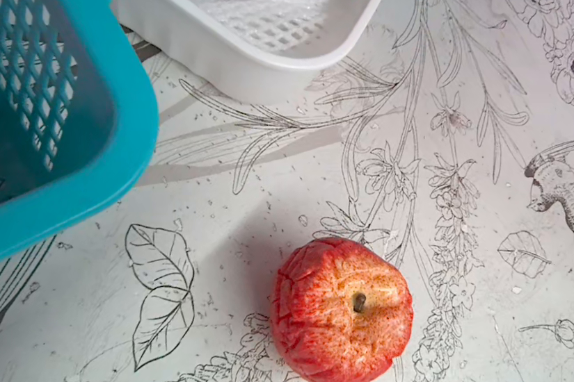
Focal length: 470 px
To fit around the round bare apple at [342, 312], the fingers should spread 2.6 in.
